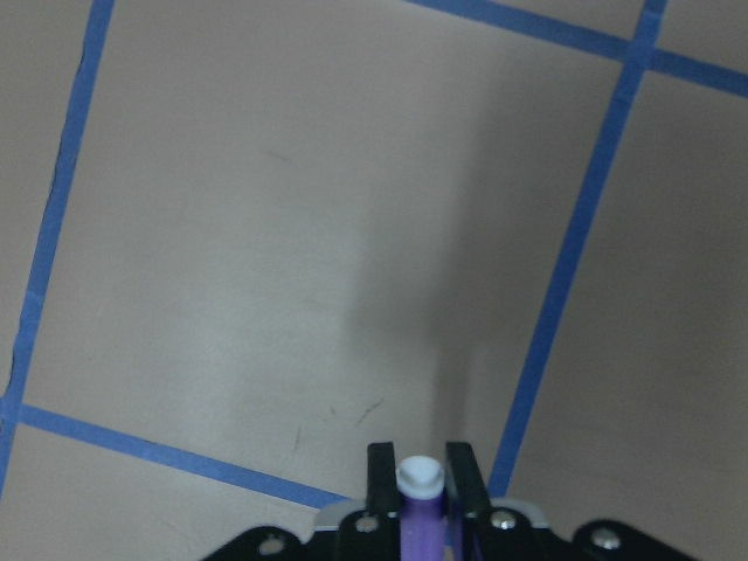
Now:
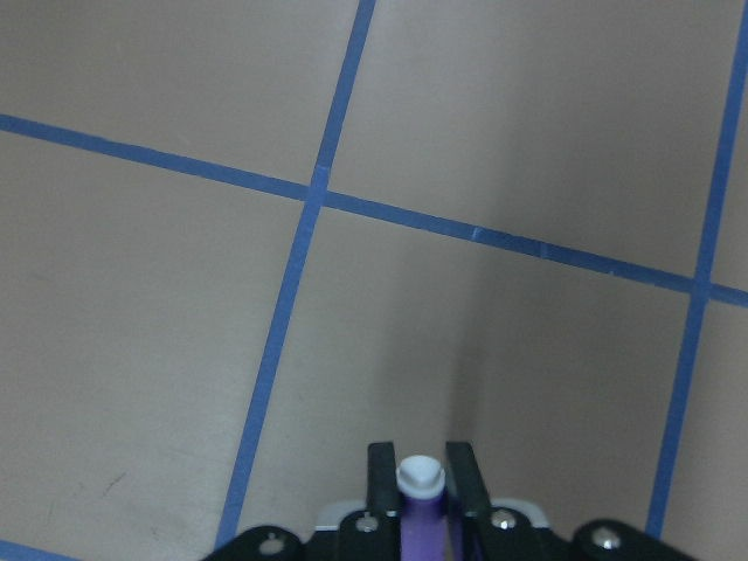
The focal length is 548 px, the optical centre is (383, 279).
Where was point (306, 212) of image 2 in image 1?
[629, 74]
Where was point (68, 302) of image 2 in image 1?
[312, 189]
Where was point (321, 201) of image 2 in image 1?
[651, 60]
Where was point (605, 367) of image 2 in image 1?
out of view
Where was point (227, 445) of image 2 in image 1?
[508, 372]
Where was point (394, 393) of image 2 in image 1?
[723, 317]
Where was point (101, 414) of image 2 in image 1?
[355, 329]
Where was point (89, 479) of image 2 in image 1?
[341, 404]
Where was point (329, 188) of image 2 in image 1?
[662, 42]
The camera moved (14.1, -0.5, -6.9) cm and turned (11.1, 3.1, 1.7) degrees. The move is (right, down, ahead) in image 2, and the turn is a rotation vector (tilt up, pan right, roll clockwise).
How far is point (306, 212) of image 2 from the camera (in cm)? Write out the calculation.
Match in image 1: (629, 74)
Lens distortion: small
Corrected for the turn = (629, 74) rotated by (-11.1, -3.1, -1.7) degrees = (579, 185)
Disparity in x = 579 − 306 = 273 px
Pixels from centre = 579 − 383 = 196 px
Depth = (focal length × move right − pixels from centre × move ahead) ÷ disparity = (548 × 14.1 − 196 × (-6.9)) ÷ 273 = (7726.8 − (-1352.4)) ÷ 273 = 9079.2 ÷ 273 = 33.3 cm
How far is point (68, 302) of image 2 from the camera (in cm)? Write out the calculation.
Match in image 1: (312, 189)
Lens distortion: small
Corrected for the turn = (312, 189) rotated by (-11.1, -3.1, -1.7) degrees = (282, 298)
Disparity in x = 282 − 68 = 214 px
Pixels from centre = 282 − 383 = -101 px
Depth = (focal length × move right − pixels from centre × move ahead) ÷ disparity = (548 × 14.1 − (-101) × (-6.9)) ÷ 214 = (7726.8 − 696.9) ÷ 214 = 7029.9 ÷ 214 = 32.9 cm
